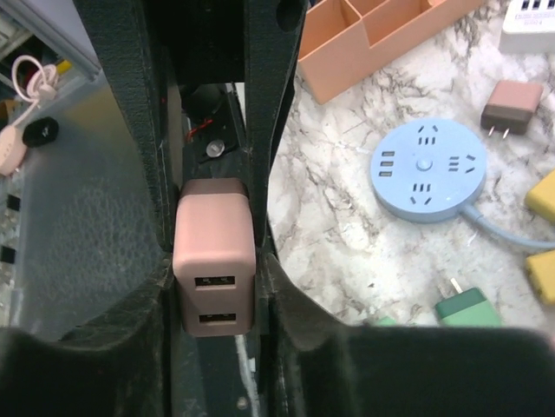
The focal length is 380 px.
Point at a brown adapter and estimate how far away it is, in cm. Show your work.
Pixel: (512, 104)
Opposite edges: (490, 97), (530, 117)
Apparent span = sqrt((530 - 490)^2 + (117 - 97)^2) = 45 px
Physical span ≈ 4.1 cm
Depth = focal length * physical span / apparent span = 380 * 4.1 / 45 = 34.6 cm
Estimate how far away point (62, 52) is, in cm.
73.2
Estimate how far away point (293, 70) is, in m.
0.125
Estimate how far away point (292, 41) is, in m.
0.112
